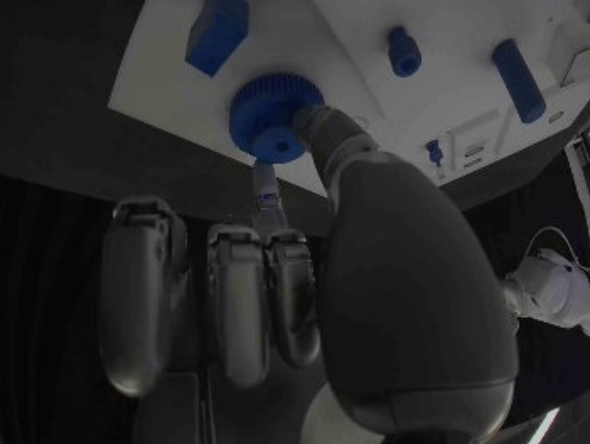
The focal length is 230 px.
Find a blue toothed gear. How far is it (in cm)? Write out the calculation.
Location: (262, 112)
Endpoints: (255, 156), (289, 75)
Size in the image = sqrt((289 - 255)^2 + (156 - 75)^2) = 88 px
Actual size: about 4.5 cm
Distance = focal length * actual size / size in the image = 230 * 4.5 / 88 = 11.8 cm
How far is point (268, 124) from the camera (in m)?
0.119
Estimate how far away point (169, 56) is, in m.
0.086
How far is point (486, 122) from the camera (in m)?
0.183
